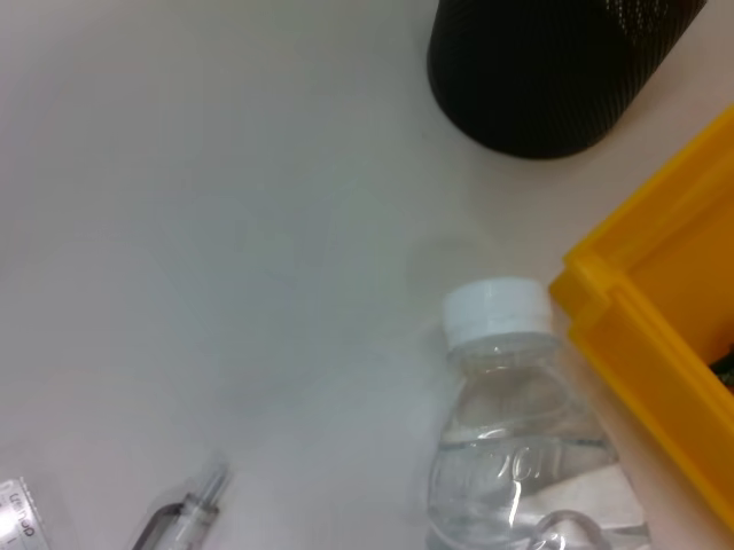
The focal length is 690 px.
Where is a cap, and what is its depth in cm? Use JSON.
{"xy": [508, 304], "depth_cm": 19.9}
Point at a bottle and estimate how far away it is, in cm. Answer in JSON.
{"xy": [529, 478], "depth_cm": 18.9}
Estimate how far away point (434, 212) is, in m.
0.25
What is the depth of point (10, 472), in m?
0.21
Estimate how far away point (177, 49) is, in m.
0.27
